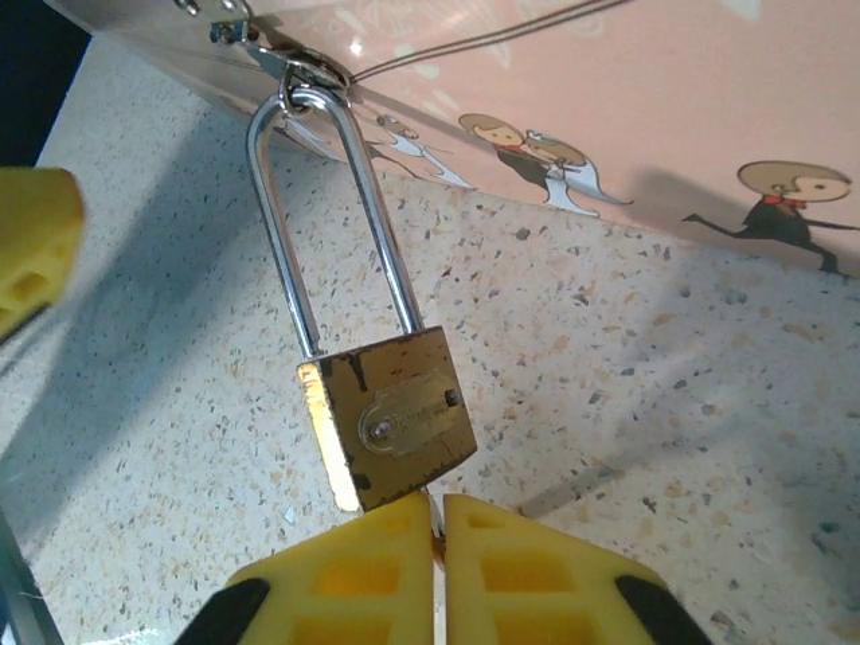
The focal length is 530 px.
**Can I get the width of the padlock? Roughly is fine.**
The width across the padlock works out to 25 mm.

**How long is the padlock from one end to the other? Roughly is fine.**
The length of the padlock is about 83 mm.

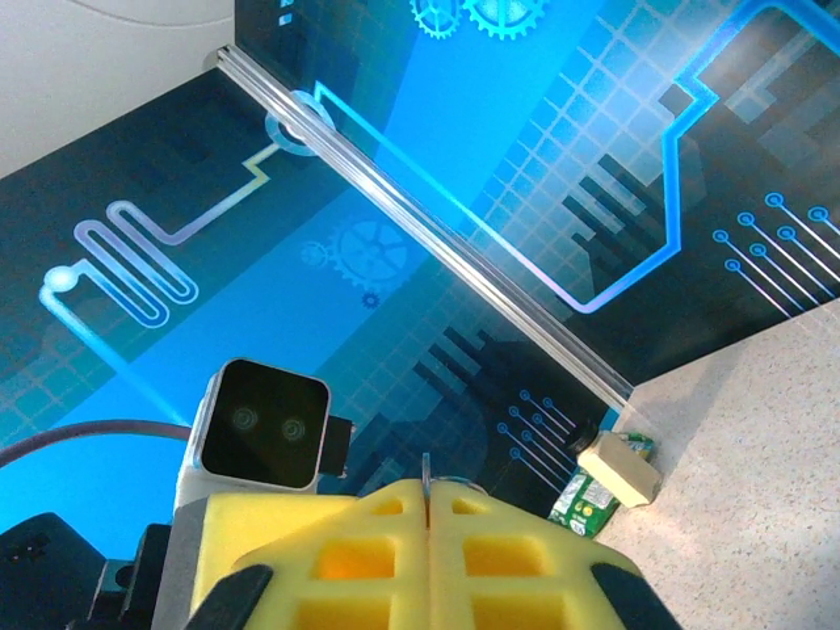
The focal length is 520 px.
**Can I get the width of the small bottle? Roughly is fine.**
The width across the small bottle works out to 52 mm.

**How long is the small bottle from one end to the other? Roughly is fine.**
The length of the small bottle is about 110 mm.

